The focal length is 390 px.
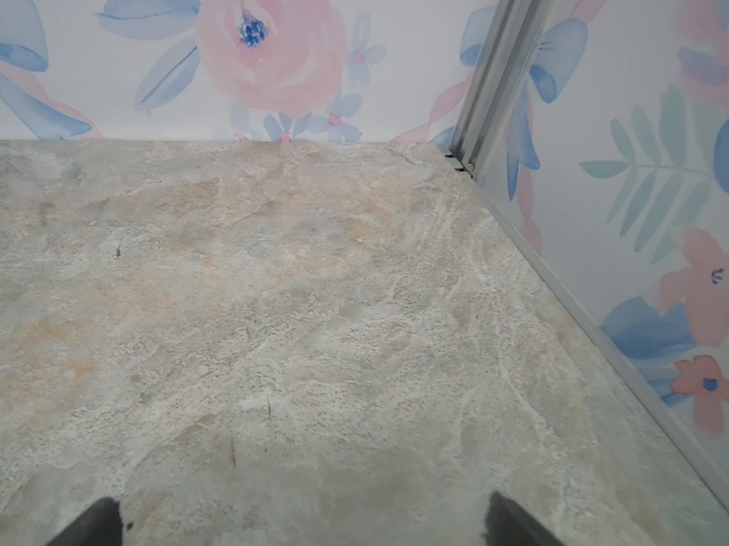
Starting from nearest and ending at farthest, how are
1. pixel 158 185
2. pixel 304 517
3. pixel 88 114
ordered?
1. pixel 304 517
2. pixel 158 185
3. pixel 88 114

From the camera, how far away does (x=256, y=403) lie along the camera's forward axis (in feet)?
0.632

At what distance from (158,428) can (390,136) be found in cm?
39.7

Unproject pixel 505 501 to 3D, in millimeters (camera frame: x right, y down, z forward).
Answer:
(31, 49, 91)

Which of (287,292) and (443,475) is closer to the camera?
(443,475)

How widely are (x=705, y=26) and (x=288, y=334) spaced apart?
326 millimetres

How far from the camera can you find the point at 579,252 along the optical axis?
15.20 inches

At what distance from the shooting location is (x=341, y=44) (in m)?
0.398

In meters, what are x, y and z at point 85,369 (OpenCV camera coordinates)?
(-0.149, 0.048, 0.184)

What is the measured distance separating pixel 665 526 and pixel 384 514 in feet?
0.443

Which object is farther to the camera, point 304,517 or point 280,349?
point 280,349

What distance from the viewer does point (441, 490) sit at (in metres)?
0.184

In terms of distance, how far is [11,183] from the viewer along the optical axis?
0.901 ft

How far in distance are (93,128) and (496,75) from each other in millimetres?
420

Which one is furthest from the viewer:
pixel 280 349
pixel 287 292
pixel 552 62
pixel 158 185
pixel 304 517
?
pixel 552 62

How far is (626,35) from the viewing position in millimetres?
342

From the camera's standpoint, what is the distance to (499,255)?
12.95 inches

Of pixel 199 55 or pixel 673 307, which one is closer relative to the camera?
pixel 673 307

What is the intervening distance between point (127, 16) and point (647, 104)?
426mm

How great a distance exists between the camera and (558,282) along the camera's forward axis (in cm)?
40.7

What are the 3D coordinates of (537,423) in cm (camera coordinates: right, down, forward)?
(9.2, 7.8, 22.4)

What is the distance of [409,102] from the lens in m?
0.457

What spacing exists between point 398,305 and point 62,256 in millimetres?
229
